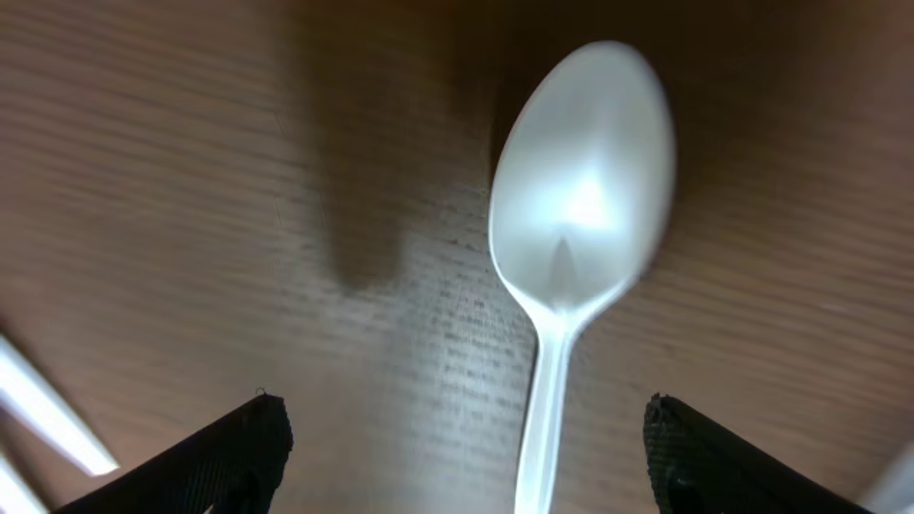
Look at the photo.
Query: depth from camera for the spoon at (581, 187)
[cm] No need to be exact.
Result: 10 cm
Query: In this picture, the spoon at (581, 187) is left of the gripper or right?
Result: right
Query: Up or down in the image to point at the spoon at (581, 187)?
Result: up
